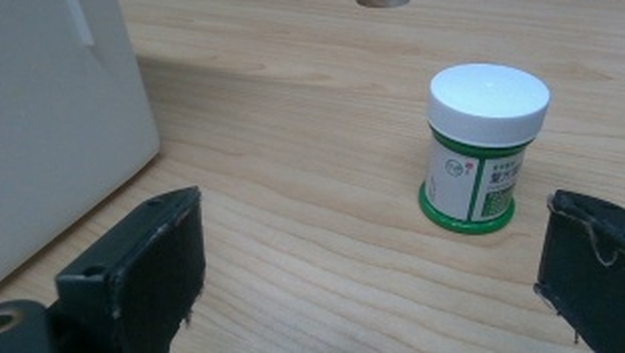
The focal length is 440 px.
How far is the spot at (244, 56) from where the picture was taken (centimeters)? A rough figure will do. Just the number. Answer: 32
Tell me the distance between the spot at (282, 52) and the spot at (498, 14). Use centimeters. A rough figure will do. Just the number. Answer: 18
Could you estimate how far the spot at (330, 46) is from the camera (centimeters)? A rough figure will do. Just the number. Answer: 33
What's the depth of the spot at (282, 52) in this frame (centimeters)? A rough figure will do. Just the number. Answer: 32
